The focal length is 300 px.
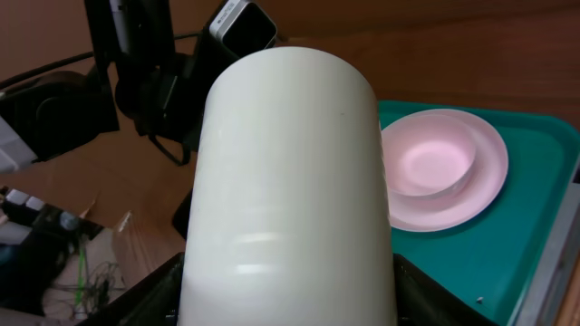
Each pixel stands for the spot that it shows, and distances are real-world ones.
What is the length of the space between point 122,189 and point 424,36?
927 mm

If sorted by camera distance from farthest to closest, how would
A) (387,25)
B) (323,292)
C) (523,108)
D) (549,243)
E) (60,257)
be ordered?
(60,257) → (387,25) → (523,108) → (549,243) → (323,292)

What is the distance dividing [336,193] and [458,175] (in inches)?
14.03

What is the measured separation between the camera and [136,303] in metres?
0.06

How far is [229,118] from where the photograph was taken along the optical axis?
0.298ft

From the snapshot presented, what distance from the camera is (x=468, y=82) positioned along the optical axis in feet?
1.49

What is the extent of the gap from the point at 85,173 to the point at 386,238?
985 mm

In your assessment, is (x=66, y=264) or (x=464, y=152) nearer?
(x=464, y=152)

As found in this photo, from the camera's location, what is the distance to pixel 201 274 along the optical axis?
75 mm

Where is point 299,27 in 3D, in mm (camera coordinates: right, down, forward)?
(35, -398, 870)

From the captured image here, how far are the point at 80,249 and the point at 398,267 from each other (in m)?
4.28

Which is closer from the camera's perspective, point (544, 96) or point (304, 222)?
point (304, 222)

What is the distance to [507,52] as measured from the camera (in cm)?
44.0

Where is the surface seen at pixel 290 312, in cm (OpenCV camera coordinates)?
(0.1, 3.4, 6.6)

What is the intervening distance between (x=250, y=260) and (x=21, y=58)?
0.92 m

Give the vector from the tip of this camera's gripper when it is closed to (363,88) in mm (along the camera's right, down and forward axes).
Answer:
(26, -60, 4)

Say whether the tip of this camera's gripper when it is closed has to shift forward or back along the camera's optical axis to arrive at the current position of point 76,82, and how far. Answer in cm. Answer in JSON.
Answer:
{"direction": "forward", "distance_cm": 15.4}

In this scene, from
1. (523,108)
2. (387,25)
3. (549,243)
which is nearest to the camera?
(549,243)

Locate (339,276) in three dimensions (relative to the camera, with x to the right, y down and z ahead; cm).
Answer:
(1.2, 2.7, 6.9)

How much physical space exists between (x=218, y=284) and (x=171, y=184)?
0.88m

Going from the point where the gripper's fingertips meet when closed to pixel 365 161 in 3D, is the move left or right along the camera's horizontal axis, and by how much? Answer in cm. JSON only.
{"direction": "right", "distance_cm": 2.3}

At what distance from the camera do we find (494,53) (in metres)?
0.45

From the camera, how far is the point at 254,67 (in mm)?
94

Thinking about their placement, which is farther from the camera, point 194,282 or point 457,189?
point 457,189

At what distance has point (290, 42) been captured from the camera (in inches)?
37.01

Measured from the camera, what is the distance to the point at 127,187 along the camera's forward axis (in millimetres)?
932

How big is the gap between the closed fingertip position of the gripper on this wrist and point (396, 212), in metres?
0.33
